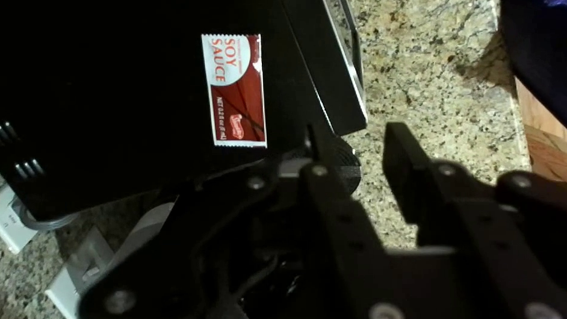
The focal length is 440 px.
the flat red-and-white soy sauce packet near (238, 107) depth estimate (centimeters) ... 34.7
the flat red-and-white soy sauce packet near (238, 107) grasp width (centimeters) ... 4.3
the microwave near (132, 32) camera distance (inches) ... 13.0
